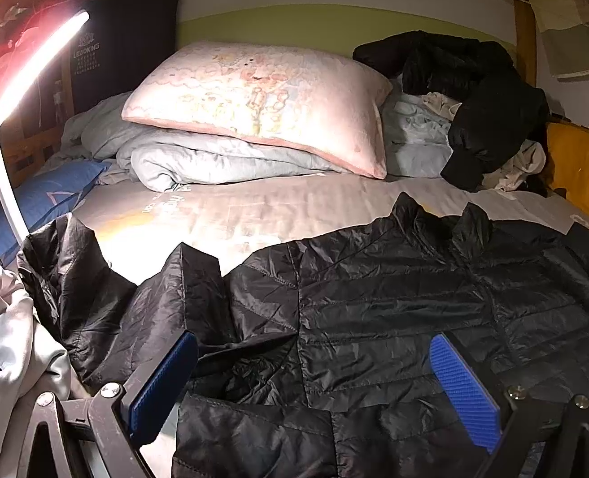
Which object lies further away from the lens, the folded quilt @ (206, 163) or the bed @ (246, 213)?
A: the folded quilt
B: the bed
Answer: A
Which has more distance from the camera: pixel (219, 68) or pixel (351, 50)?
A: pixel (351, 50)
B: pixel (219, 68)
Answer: A
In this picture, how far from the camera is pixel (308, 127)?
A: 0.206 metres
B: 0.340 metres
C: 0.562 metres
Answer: C
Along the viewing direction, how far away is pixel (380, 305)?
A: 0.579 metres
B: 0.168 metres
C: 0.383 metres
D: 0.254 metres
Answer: D
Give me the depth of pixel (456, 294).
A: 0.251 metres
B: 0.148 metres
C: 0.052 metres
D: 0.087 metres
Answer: A
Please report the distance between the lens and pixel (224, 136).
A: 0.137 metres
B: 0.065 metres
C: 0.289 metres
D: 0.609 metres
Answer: D
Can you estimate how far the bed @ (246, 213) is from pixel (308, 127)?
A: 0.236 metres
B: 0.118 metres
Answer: A
